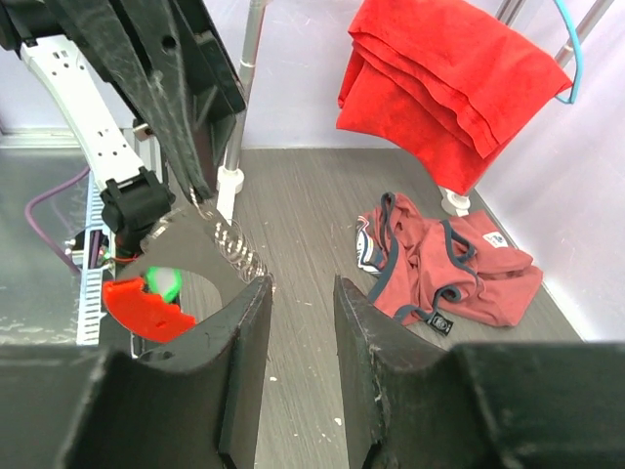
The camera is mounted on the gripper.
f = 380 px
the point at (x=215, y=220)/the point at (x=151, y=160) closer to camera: the point at (x=215, y=220)
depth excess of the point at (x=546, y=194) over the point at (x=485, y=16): 25.0 centimetres
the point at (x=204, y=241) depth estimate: 21.3 centimetres
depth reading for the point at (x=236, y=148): 69.3 centimetres
